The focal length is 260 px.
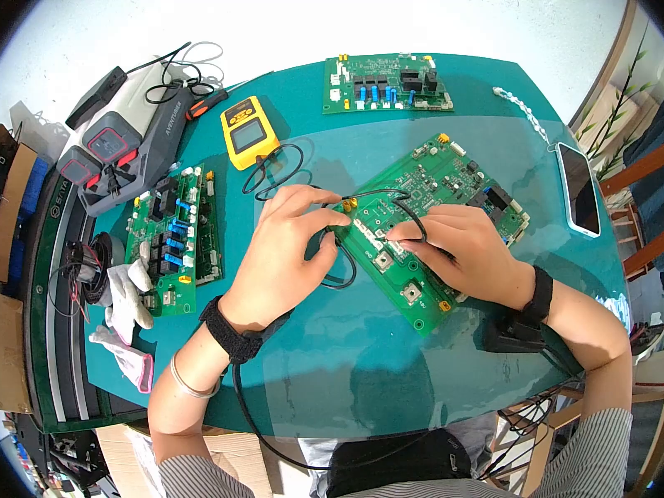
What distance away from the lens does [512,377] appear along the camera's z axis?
0.205 meters

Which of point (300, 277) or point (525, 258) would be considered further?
point (525, 258)

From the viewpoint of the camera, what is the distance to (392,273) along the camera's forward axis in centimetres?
26.3

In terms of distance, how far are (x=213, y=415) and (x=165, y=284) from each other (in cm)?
17.4

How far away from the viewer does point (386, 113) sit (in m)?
0.330

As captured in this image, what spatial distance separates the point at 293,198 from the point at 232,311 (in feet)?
0.370

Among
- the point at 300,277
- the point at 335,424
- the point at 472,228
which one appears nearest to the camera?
the point at 472,228

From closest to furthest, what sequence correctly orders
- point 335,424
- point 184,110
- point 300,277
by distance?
1. point 300,277
2. point 335,424
3. point 184,110

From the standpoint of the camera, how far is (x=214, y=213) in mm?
324

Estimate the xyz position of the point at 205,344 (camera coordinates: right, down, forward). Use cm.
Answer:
(-11.1, 8.3, 19.3)

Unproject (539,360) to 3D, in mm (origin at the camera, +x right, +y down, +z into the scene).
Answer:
(242, 130, 201)

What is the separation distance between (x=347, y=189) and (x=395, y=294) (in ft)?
0.446

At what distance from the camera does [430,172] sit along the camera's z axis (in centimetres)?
28.8

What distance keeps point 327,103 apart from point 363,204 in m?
0.191

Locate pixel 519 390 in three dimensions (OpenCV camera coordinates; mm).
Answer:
(216, 164, 201)

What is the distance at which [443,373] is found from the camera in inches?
8.81

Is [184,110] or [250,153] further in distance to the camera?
[184,110]

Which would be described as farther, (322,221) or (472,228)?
(322,221)

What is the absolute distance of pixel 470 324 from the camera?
229mm

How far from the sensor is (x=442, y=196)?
280 millimetres

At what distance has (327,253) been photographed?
0.230 meters

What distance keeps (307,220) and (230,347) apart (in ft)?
0.402

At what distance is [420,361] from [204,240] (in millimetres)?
294
